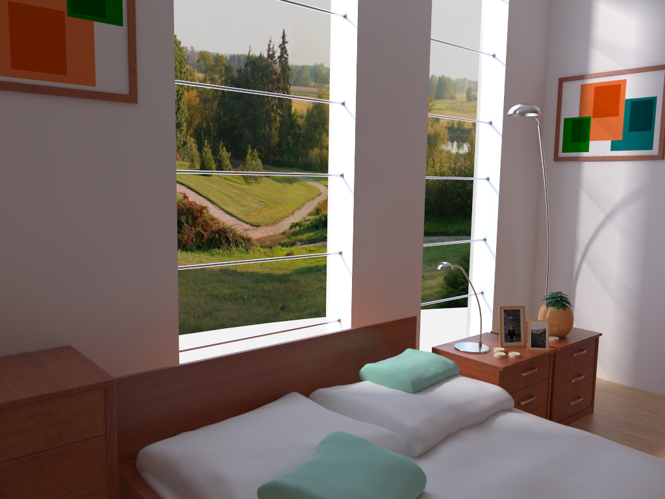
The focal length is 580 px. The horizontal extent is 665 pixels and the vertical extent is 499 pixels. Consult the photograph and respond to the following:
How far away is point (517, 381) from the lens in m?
2.51

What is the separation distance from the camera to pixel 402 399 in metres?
2.08

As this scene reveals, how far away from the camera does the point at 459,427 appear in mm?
2028

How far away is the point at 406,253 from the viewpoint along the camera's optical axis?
118 inches

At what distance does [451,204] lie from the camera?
18.0 feet

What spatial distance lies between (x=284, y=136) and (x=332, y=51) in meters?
2.07

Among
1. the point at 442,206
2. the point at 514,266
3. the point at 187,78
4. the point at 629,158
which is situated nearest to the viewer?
the point at 629,158

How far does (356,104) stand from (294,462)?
1639 mm

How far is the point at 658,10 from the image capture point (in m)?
3.17

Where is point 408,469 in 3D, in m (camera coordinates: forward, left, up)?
(1.60, -0.21, -0.61)

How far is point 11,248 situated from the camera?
1.79 m

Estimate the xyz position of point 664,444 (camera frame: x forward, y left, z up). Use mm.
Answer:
(2662, -1532, -902)

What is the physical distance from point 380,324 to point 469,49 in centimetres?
174

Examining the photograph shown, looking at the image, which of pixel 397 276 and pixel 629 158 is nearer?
pixel 397 276

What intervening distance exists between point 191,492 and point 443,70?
461 centimetres

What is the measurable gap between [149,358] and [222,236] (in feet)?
8.33

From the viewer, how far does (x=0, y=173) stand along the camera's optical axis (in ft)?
5.75

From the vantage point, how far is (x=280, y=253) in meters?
4.89

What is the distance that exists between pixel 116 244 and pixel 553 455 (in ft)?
5.38

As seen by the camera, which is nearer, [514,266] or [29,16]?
[29,16]

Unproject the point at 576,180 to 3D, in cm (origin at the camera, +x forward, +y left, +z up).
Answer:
(359, -152, 43)

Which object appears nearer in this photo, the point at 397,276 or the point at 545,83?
the point at 397,276

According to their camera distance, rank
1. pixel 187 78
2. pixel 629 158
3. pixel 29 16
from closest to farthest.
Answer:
pixel 29 16 < pixel 629 158 < pixel 187 78
